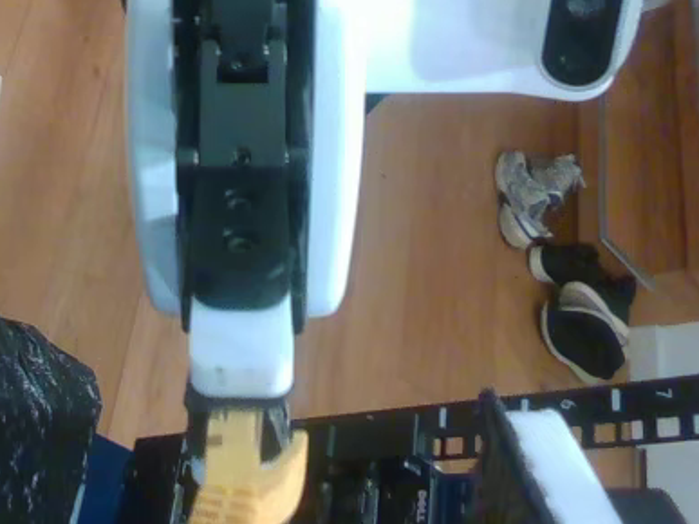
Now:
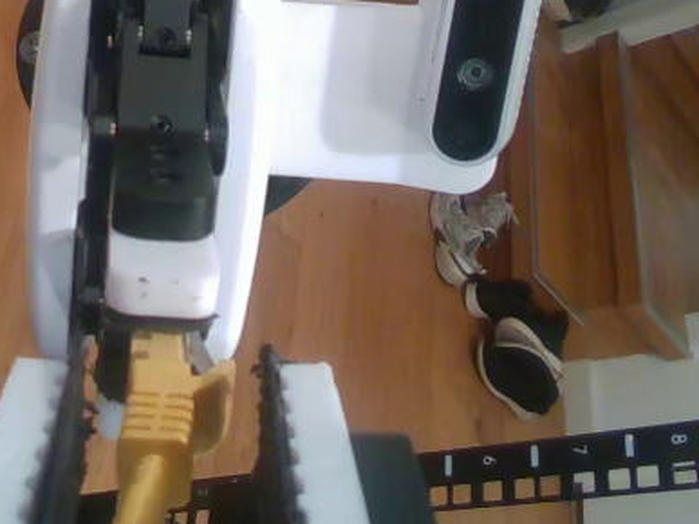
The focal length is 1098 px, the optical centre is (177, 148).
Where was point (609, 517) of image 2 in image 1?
[674, 485]
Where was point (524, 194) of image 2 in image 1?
[593, 156]
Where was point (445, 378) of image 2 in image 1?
[508, 342]
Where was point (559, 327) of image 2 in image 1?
[626, 293]
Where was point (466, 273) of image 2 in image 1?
[531, 237]
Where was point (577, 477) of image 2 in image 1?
[659, 422]
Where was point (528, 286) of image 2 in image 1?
[595, 250]
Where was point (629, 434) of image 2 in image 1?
out of view
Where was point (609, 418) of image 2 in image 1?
hidden
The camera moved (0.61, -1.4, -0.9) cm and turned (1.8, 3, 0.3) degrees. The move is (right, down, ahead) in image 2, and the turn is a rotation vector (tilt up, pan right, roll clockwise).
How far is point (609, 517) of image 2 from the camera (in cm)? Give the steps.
In image 1: (674, 485)
Lens distortion: small
Corrected for the turn = (674, 485) rotated by (-1.8, -3, -0.3) degrees = (613, 513)
Parallax in x = 613 − 609 = 4 px, too small to triangulate
Estimated depth ≈ 287.8 cm
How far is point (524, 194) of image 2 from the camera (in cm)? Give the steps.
In image 1: (593, 156)
Lens distortion: small
Corrected for the turn = (593, 156) rotated by (-1.8, -3, -0.3) degrees = (529, 188)
Parallax in y = 188 − 194 = -6 px, too small to triangulate
Estimated depth ≈ 284.2 cm
